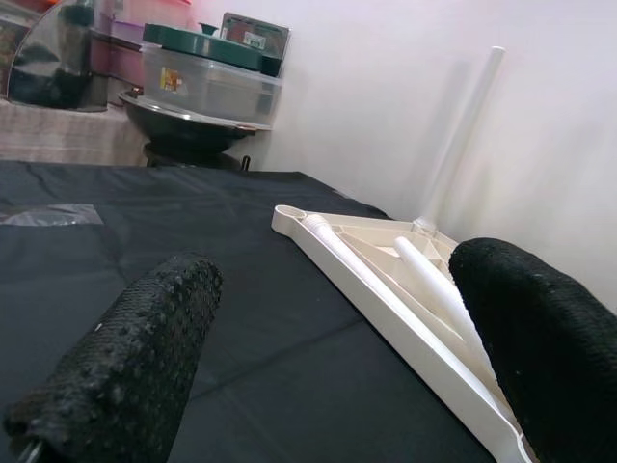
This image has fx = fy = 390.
- Which one is more distant from the lens: the spot at (214, 182) or the spot at (248, 118)?
= spot at (248, 118)
- Depth difference? the spot at (105, 30) vs. the spot at (437, 236). Use millimetres. Number only.
= 340
- How far away from the viewer does the spot at (117, 115) sit (millimetres)? Number only.
= 1196
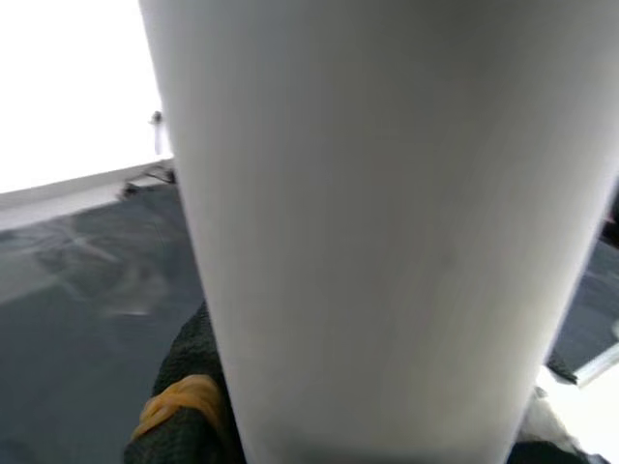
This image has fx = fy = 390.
- Depth difference? the spot at (94, 275) vs. the spot at (284, 168). Use millimetres. Number only.
= 259
- How far away from the viewer does the spot at (234, 66) sit (millimetres)? Number only.
= 44
